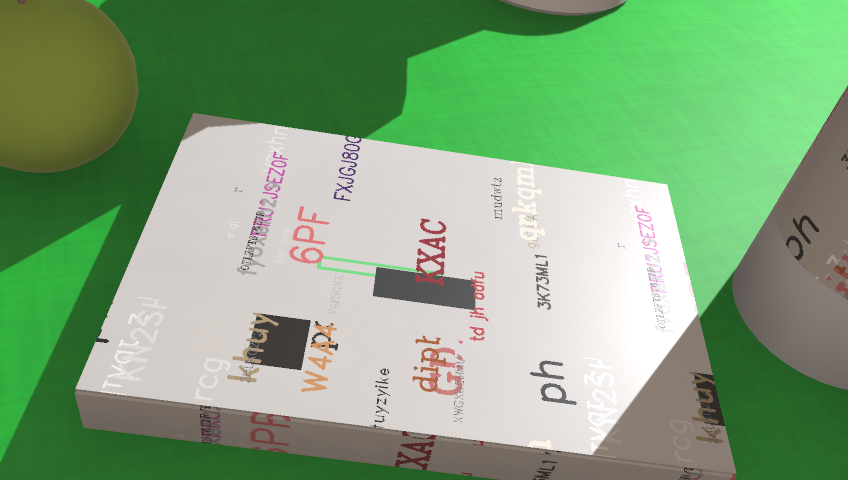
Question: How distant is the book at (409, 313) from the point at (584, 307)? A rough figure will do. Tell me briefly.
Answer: Roughly 6 cm.

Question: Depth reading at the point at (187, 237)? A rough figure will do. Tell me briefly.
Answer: Around 29 cm.

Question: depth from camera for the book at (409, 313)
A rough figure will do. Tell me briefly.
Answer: Maybe 28 cm.

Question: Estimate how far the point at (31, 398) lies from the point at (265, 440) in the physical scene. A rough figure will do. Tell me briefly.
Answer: roughly 7 cm

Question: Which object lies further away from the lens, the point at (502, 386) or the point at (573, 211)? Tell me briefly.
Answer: The point at (573, 211) is further.

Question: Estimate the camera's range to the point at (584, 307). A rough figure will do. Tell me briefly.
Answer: Depth: 29 cm.

